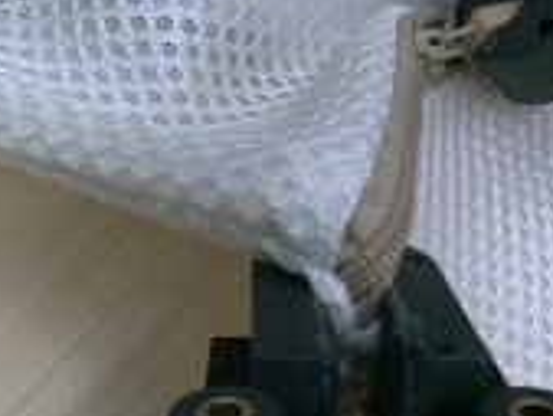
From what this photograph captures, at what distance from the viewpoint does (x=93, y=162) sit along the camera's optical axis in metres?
0.096

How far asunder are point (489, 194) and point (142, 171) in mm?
78

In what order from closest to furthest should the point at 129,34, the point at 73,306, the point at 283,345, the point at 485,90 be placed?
1. the point at 283,345
2. the point at 129,34
3. the point at 73,306
4. the point at 485,90

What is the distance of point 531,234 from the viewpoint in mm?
139

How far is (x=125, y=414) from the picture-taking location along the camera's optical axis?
127 millimetres

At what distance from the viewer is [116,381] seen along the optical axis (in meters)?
0.130

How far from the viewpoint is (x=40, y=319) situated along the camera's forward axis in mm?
135

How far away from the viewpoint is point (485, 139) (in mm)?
151

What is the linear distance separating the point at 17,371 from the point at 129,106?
0.183 feet

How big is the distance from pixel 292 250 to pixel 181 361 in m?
0.057

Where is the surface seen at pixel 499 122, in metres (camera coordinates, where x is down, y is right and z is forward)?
(-0.018, 0.048, 0.155)

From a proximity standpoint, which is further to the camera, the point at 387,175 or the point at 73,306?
the point at 73,306

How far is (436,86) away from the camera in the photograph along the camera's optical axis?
15.7 cm

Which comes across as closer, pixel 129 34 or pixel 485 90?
pixel 129 34

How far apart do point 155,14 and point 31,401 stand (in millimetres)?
71

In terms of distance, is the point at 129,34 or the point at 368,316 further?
the point at 129,34

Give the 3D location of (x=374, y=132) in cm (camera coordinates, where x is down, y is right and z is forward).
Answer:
(-0.9, 1.3, 9.2)

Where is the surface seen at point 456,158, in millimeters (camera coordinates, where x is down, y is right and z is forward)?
(-10, 37, 148)

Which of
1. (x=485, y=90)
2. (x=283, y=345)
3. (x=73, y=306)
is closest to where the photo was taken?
(x=283, y=345)

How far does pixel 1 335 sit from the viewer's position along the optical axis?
13.2cm

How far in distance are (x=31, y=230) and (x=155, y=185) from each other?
62 millimetres

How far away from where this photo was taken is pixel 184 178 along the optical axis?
9.1 cm
